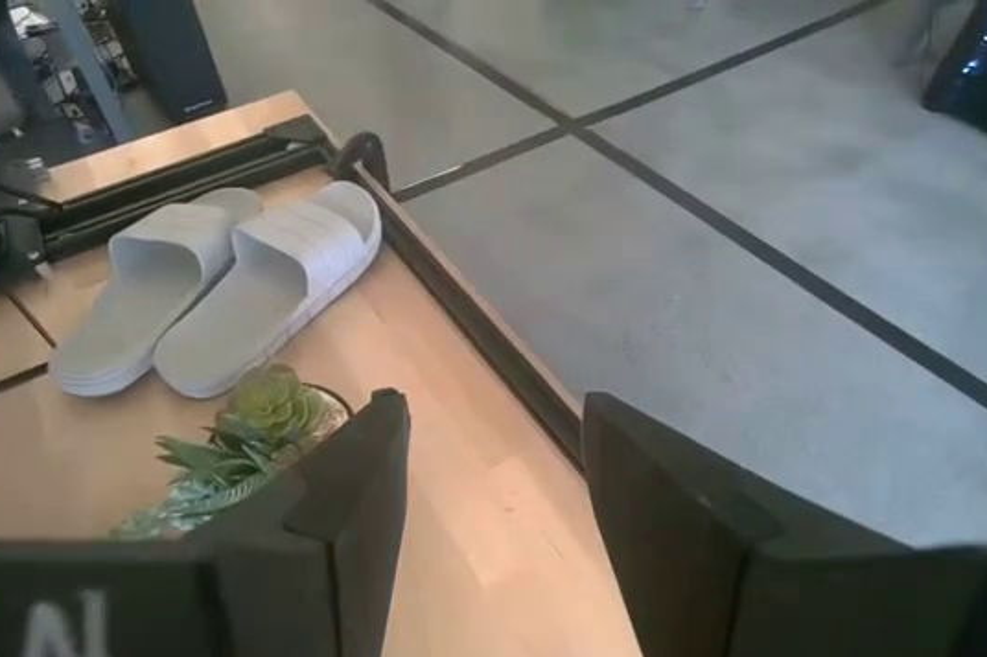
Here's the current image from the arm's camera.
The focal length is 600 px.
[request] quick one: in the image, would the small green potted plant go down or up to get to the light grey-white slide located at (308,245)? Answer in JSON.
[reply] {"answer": "up"}
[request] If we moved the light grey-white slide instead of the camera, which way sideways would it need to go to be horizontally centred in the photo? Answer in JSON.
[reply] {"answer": "right"}
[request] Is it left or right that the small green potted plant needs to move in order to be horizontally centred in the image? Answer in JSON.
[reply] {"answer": "right"}
